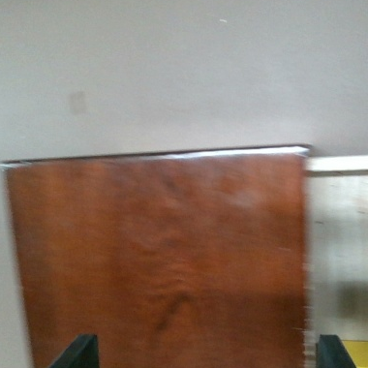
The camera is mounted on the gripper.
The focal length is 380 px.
**From the wrist camera, does the box seen at [162, 280] show up left or right of the gripper? Format: JSON**
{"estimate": "left"}

**Tell me whether the jaws would still fall short of the box seen at [162, 280] once pushed 74 mm along their axis. Format: JSON**
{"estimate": true}

